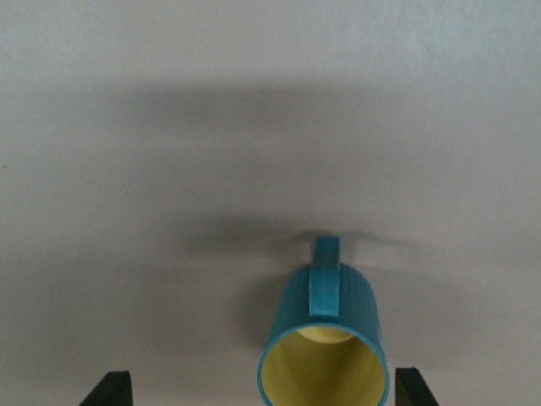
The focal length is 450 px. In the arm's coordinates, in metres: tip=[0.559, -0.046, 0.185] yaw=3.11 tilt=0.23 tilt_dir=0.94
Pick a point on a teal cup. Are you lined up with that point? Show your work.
Teal cup: pixel (322, 371)
Spot straight below the gripper: (311, 216)
Error right in the picture ≈ 0.012 m
Error up in the picture ≈ -0.115 m
Picture right, in the arm's axes = (cos(yaw), sin(yaw)) = (cos(3.11), sin(3.11)) = (-1.000, 0.032)
Picture up, in the arm's axes = (-sin(yaw), cos(yaw)) = (-0.032, -1.000)
Move = error right × picture right + error up × picture up = 0.012 × (-1.000, 0.032) + (-0.115) × (-0.032, -1.000) = (-0.008, 0.115) m
Target = tip + move = (0.559, -0.046) + (-0.008, 0.115) = (0.551, 0.069) m
Distance to move = √((-0.008)² + 0.115²) = 0.115 m
Lined up (within 0.02 m)? 0.115 ≥ 0.02, so no
